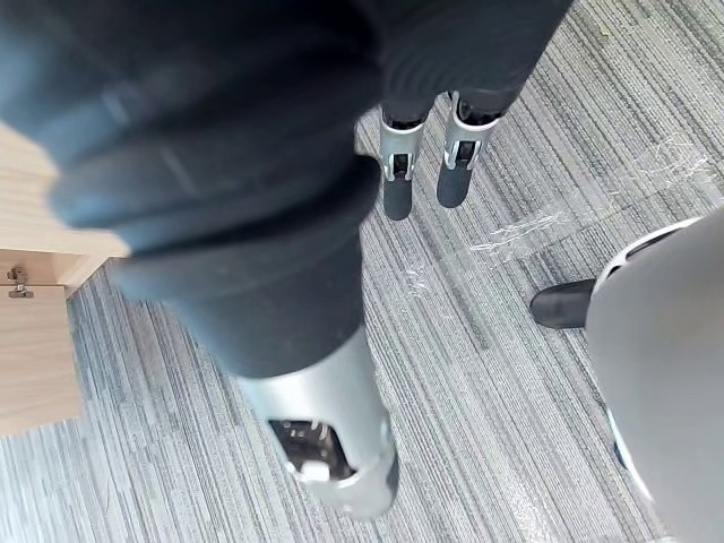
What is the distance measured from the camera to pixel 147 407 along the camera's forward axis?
1032 mm

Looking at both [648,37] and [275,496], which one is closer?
[648,37]

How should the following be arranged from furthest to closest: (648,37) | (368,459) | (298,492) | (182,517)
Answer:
(182,517) → (298,492) → (648,37) → (368,459)

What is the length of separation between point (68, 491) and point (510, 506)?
5.315ft

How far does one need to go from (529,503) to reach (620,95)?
627 millimetres

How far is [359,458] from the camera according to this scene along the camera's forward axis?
78 mm

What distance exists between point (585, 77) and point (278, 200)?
64.4 centimetres

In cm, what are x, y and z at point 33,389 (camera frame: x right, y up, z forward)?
(-91.6, -30.3, 98.1)

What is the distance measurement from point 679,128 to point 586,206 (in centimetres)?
14.4

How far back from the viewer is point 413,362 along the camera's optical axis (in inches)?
24.71

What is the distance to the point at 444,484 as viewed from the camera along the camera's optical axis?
0.601 meters

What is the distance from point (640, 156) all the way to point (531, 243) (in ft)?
0.583

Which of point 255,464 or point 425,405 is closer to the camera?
point 425,405

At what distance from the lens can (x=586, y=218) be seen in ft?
1.640

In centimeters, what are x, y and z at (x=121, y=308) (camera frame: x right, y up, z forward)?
(-73.0, -7.4, 109.3)

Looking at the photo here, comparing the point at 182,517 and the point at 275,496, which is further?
the point at 182,517

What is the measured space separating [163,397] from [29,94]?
1.127 metres

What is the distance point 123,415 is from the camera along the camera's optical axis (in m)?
1.101

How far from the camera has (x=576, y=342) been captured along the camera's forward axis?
510 millimetres

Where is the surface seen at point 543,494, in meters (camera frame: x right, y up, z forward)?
(0.302, -0.328, 0.530)

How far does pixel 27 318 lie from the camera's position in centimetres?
101.5

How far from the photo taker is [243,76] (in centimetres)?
4.1

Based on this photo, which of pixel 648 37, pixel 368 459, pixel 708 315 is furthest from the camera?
pixel 648 37
